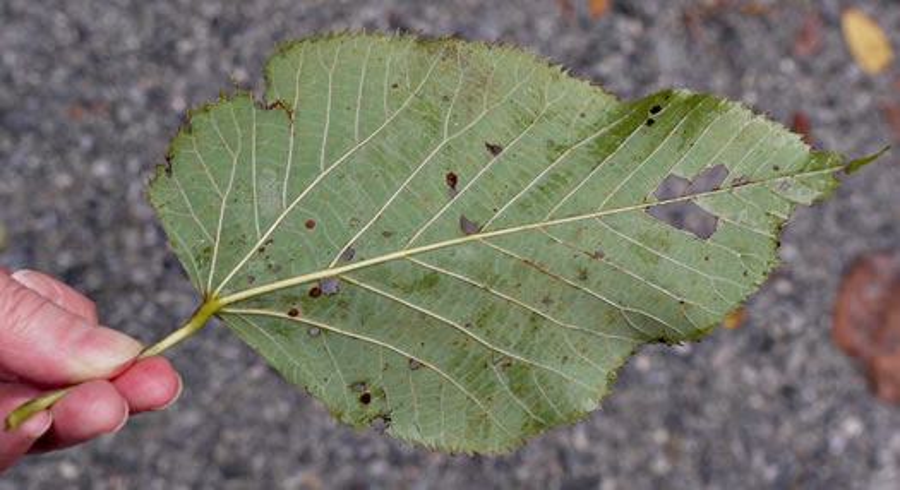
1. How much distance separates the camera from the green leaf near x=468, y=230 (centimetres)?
23.1
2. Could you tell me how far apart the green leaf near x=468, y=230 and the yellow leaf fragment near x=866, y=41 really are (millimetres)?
291
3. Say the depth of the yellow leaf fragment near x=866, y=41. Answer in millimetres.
461
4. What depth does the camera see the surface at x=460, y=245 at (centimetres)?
23.2
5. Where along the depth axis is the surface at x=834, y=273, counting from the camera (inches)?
17.4
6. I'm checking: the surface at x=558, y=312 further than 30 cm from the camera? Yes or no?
No
